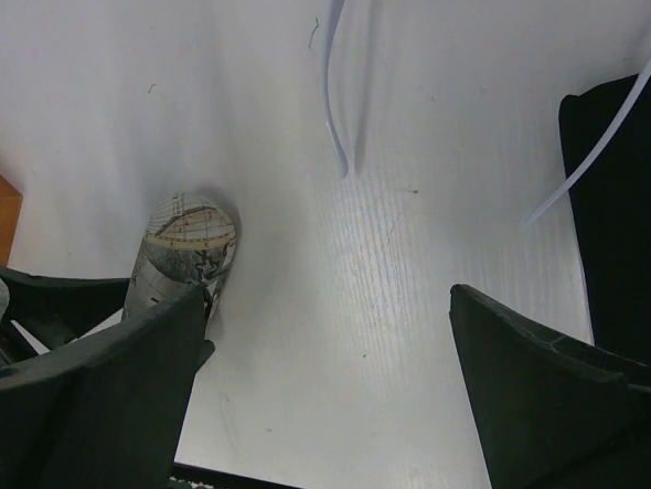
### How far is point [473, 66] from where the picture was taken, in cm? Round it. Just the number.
22

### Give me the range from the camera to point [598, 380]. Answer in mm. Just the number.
69

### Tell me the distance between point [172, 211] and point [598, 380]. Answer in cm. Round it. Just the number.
27

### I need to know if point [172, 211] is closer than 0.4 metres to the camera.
Yep

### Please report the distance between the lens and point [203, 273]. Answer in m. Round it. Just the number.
0.29

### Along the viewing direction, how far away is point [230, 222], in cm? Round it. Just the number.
29

